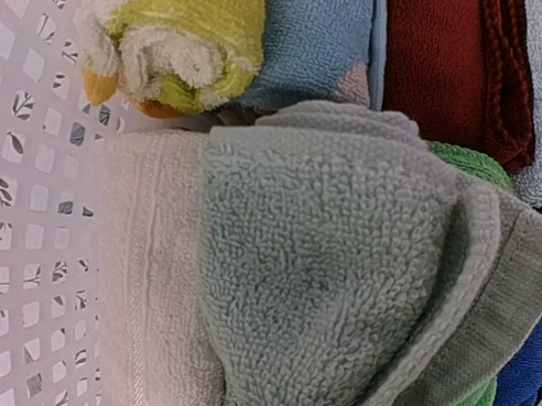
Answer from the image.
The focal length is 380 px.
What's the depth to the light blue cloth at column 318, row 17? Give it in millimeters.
~106 millimetres
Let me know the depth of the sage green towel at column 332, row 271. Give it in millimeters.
~72 millimetres
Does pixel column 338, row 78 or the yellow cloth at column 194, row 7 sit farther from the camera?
pixel column 338, row 78
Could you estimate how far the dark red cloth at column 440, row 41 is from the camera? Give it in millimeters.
~115 millimetres
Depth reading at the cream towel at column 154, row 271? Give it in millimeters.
~99 millimetres
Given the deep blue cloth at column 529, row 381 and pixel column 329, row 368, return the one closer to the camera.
pixel column 329, row 368
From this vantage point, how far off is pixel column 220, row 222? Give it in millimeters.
~81 millimetres
